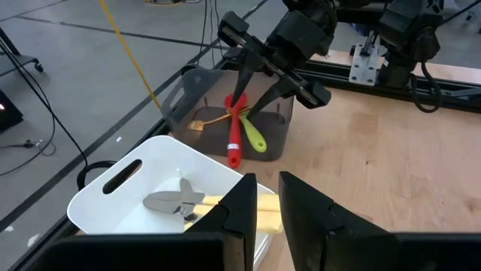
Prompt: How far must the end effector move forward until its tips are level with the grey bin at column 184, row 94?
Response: Roughly 0.325 metres.

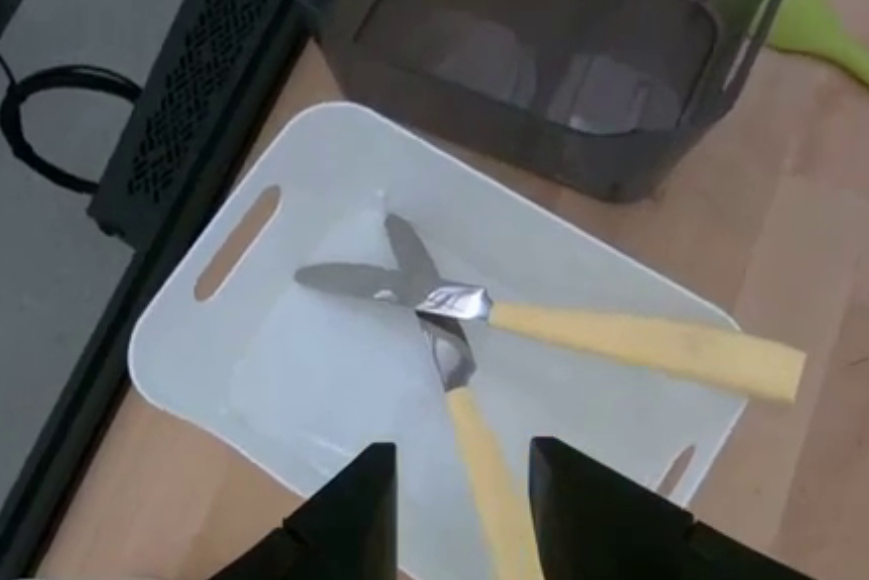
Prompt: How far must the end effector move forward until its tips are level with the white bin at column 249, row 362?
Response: Roughly 0.197 metres.

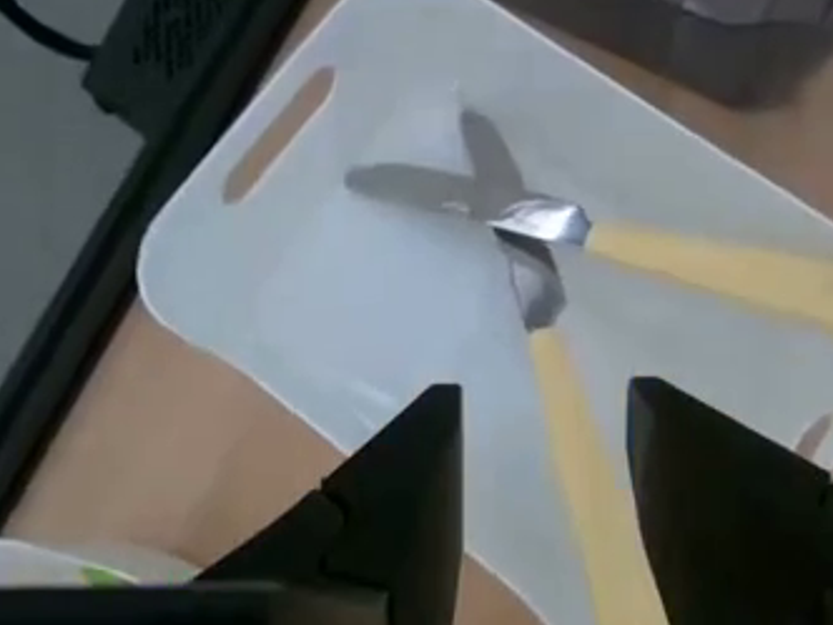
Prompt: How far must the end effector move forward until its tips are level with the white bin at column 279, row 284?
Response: Roughly 0.196 metres.

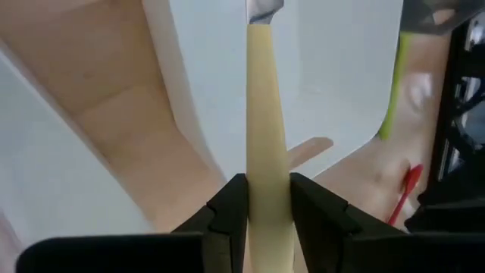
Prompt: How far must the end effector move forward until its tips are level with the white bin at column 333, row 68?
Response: Roughly 0.106 metres.

